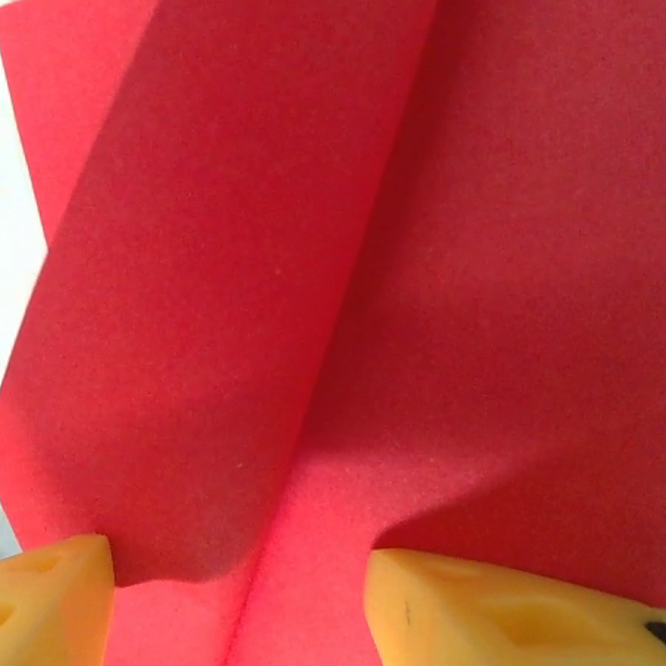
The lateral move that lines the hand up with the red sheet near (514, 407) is three centimetres to the right.
